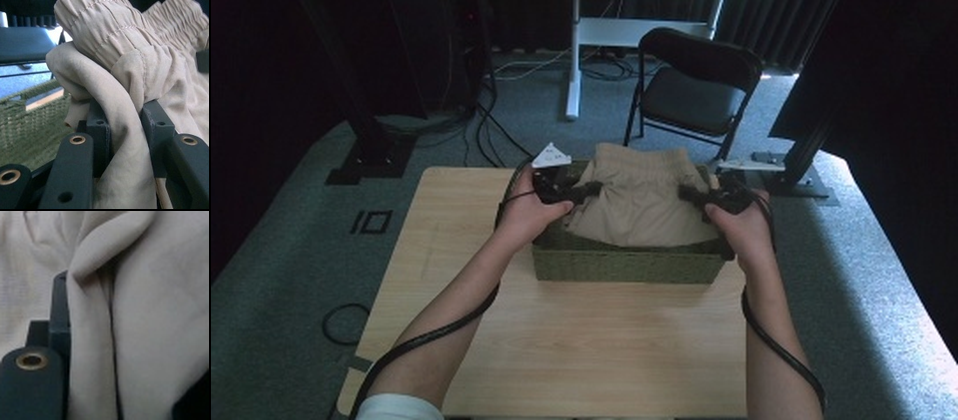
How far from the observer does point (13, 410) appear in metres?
0.058

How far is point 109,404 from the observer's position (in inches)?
2.77

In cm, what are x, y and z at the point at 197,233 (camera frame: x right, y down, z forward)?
(1.6, -1.4, 6.8)

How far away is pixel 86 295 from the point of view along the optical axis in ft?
0.240

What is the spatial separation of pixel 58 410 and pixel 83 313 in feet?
0.064

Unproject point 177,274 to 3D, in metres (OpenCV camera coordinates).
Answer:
(0.012, -0.007, 0.067)

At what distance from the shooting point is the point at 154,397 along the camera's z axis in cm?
6.8

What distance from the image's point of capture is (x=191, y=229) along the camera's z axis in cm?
6.8

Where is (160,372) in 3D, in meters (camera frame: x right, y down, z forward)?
(0.009, 0.010, 0.068)

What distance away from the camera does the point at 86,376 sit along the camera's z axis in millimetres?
70

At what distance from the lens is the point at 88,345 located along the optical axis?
0.071 metres

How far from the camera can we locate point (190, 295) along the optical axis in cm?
6.8

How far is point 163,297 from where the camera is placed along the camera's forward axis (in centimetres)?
6.7

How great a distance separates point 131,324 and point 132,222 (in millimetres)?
18
